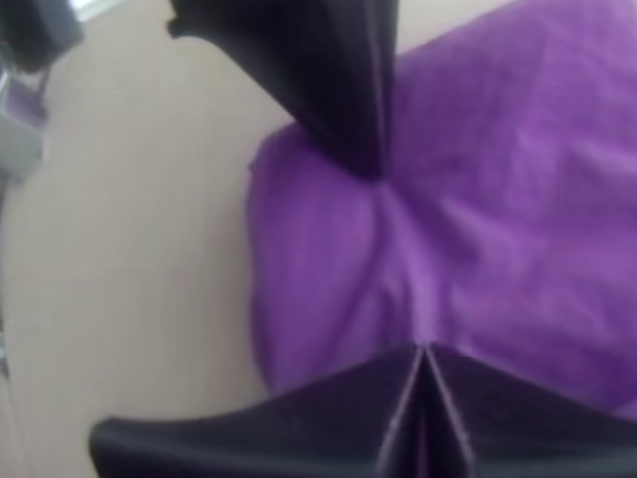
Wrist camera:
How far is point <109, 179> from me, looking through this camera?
31.3 cm

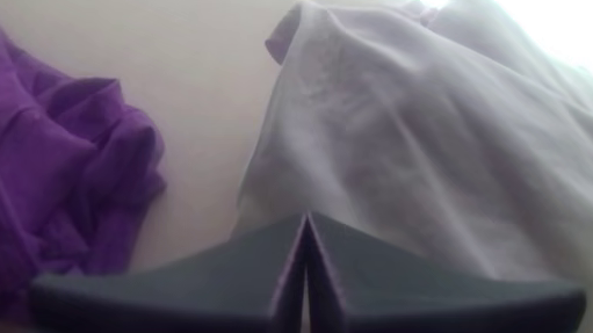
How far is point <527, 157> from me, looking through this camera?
16.8 cm

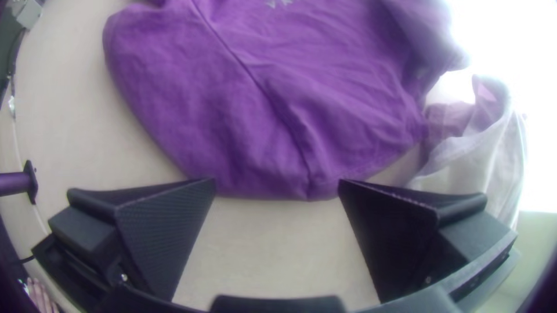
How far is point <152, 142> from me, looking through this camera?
13.7 cm

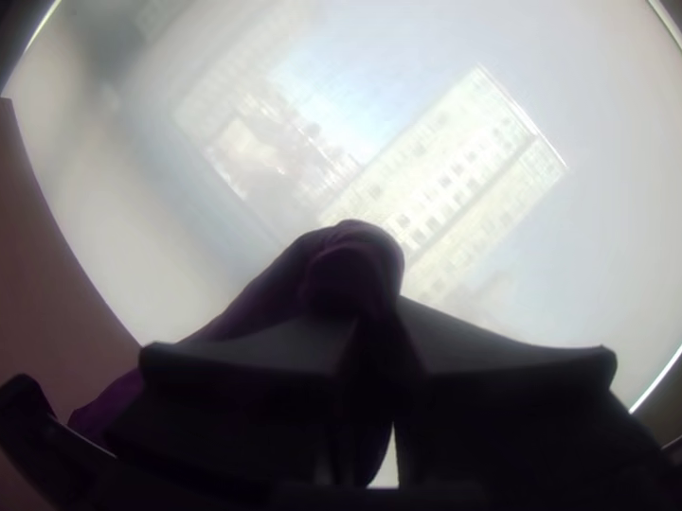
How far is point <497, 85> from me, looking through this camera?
42.6 cm

